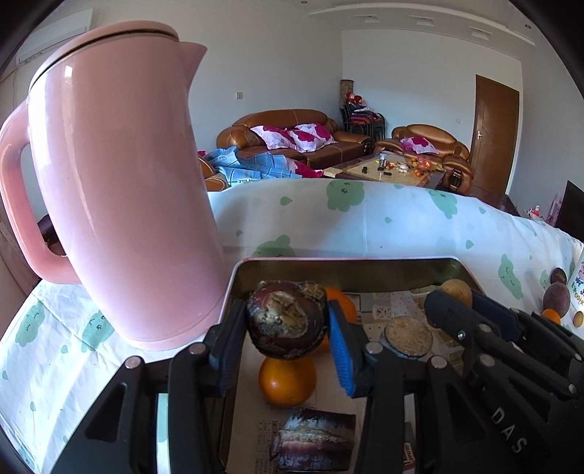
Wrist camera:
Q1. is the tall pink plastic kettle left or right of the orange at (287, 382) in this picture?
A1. left

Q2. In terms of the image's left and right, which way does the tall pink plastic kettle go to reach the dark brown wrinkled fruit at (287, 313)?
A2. right

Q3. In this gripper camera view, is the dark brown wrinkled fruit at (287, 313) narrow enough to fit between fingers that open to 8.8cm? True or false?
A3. true

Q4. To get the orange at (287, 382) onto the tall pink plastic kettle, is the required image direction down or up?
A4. up

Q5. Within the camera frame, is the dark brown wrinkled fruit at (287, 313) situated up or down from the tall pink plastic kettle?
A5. down

